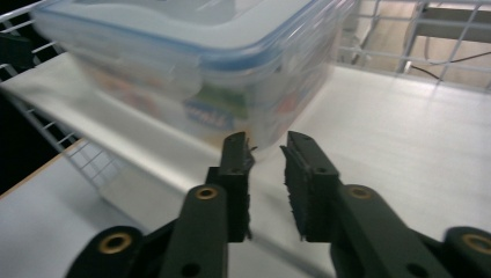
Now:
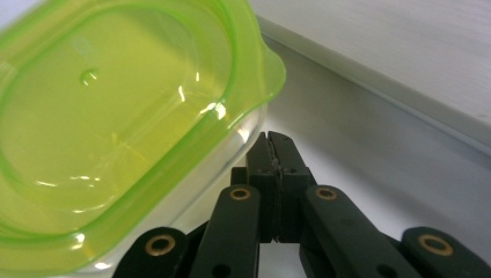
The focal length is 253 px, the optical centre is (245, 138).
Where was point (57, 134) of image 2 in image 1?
out of view
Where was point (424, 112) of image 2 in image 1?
out of view
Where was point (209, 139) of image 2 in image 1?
out of view
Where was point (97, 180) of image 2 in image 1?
out of view
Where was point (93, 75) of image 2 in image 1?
out of view
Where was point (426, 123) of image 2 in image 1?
out of view
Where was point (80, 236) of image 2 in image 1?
out of view
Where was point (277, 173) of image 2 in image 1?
on the gripper
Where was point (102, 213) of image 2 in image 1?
out of view
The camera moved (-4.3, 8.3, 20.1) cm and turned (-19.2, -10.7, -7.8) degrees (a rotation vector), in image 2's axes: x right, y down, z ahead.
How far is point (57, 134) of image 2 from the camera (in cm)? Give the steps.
Same point in image 1: out of view, so can't triangulate
Estimated depth ≈ 14.8 cm
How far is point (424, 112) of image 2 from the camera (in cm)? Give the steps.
Same point in image 1: out of view, so can't triangulate
Estimated depth ≈ 10.3 cm
